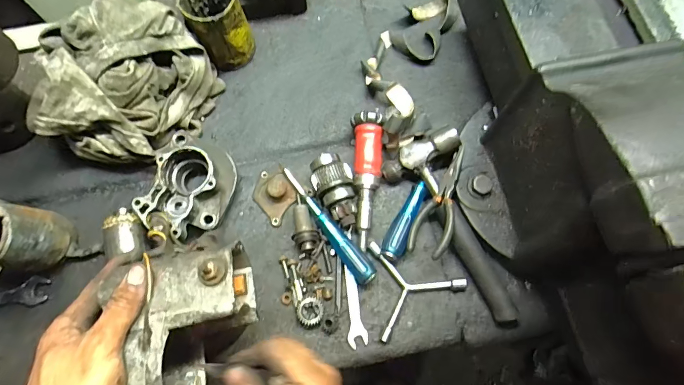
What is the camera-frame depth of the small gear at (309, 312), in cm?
45.5
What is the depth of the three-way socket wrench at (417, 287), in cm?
46.3
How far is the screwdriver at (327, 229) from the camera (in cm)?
48.1
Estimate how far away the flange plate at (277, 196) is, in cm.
50.5
